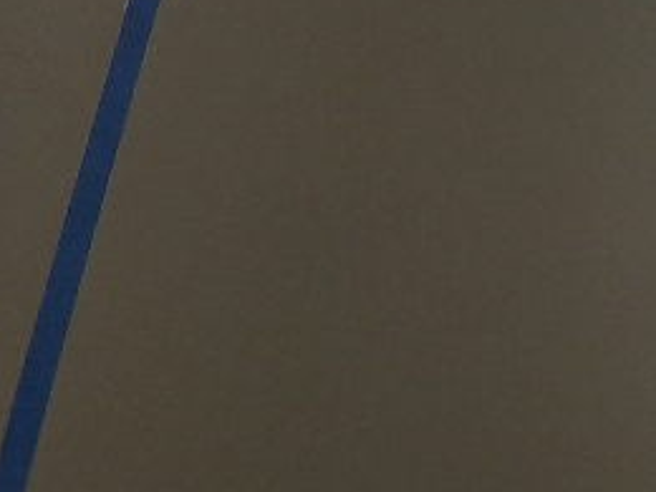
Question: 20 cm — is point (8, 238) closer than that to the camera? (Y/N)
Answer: N

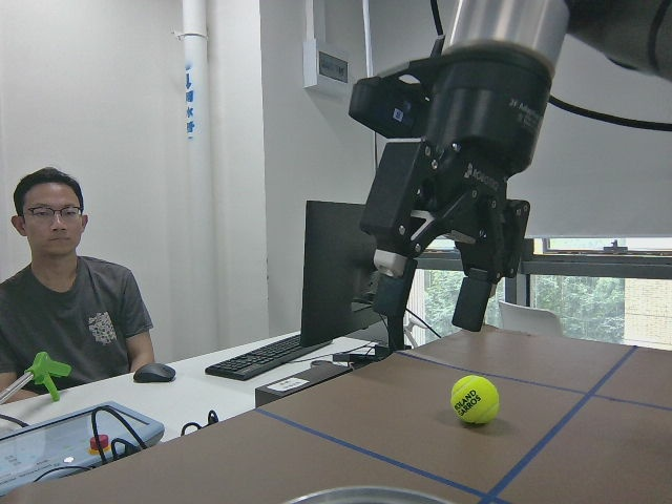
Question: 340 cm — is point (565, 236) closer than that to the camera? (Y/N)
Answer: Y

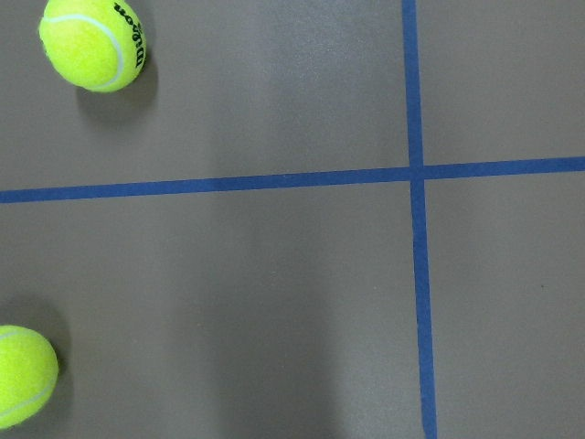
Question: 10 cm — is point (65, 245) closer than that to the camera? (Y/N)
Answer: N

